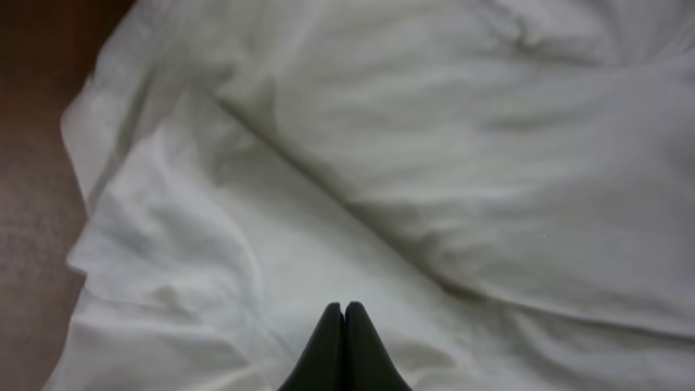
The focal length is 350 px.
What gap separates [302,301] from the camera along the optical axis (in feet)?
0.622

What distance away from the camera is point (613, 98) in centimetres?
17.3

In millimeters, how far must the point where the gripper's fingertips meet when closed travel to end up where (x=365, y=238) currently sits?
90

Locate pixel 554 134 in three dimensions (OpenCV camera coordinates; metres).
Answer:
(0.103, -0.031, 0.176)

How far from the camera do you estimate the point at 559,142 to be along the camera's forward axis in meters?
0.177

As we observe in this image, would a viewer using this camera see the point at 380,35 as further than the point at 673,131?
No

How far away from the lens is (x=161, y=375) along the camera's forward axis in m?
0.197

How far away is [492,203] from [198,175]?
5.78 inches

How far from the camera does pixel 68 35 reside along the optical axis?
145 mm

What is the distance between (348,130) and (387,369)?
0.122 metres

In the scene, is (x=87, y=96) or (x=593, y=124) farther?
(x=593, y=124)

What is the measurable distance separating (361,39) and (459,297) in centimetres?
14.4

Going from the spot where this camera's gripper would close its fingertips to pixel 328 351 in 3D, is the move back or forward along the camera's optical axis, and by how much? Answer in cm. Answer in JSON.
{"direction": "back", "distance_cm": 2.8}

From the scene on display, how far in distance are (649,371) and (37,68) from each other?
0.361m

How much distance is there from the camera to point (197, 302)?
185mm

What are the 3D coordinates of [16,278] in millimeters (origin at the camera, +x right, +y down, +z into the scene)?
(-166, 41, 174)

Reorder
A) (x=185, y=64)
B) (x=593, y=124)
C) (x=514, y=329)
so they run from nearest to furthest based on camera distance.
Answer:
(x=185, y=64)
(x=593, y=124)
(x=514, y=329)

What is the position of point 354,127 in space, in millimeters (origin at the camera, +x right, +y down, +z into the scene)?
(3, -32, 166)

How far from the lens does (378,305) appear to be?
0.194 meters

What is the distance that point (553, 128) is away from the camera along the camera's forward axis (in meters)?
0.175

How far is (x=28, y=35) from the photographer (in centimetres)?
14.4

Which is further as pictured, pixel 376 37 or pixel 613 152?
pixel 613 152

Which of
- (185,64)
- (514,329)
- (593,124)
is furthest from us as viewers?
(514,329)

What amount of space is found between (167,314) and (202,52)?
134 millimetres

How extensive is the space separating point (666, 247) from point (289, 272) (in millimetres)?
214

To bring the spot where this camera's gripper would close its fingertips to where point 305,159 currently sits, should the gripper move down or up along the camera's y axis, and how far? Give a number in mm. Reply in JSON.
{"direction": "up", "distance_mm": 51}

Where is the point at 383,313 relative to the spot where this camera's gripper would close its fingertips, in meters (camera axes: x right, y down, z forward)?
(0.020, 0.031, 0.100)
